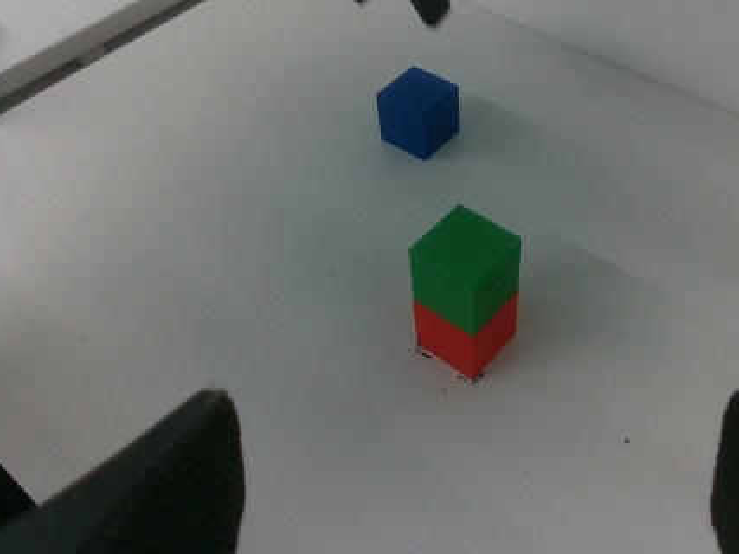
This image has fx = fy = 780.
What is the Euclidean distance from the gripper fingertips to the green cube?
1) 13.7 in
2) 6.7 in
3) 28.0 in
1)
